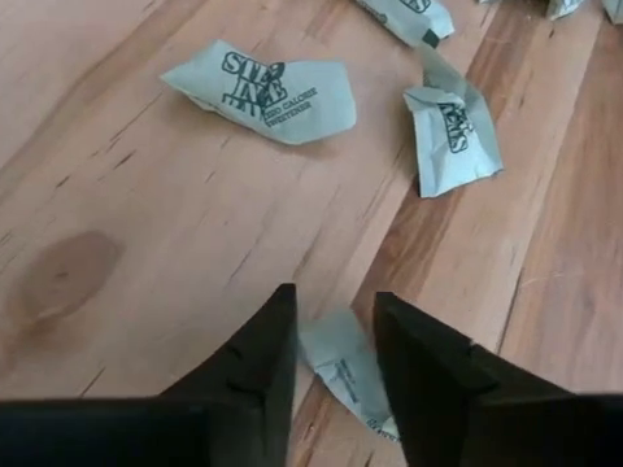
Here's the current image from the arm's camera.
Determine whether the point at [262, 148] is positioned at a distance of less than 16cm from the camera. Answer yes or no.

Yes.

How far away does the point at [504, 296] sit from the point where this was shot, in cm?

Somewhere near 12.0cm.

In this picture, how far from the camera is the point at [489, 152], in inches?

Depth: 5.1in.

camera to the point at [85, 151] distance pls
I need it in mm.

Its depth is about 99mm.

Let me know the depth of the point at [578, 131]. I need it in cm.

Approximately 14.6cm.

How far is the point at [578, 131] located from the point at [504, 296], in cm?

About 6.9cm apart.

